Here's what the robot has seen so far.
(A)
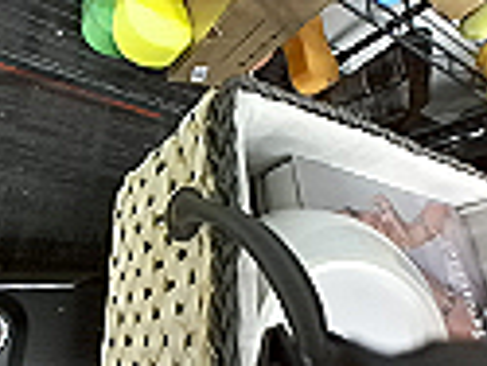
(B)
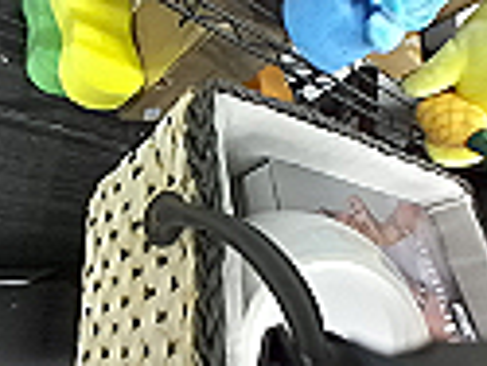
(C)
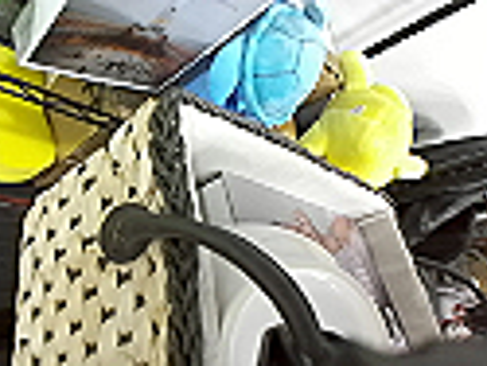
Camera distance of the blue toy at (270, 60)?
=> About 42.3 cm.
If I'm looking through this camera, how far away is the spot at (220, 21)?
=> About 36.1 cm.
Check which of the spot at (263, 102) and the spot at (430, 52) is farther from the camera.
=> The spot at (430, 52).
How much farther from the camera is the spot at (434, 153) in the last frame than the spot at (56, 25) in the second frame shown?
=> 54.6 cm.
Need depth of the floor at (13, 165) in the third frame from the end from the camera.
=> About 68.2 cm.
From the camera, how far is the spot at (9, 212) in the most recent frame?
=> About 78.0 cm.
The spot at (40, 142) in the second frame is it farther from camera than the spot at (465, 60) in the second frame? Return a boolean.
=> True
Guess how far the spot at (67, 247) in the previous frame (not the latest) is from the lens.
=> About 71.0 cm.
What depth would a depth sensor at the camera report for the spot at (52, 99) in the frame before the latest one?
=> About 74.9 cm.
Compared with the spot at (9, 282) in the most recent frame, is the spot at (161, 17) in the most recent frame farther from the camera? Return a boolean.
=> False
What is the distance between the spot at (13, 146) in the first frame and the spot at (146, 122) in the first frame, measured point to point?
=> About 29.5 cm.
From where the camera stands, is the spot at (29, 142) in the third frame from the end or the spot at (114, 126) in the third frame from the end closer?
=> The spot at (29, 142) in the third frame from the end.
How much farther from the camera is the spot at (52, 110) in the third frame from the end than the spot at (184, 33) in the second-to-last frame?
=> 26.1 cm.
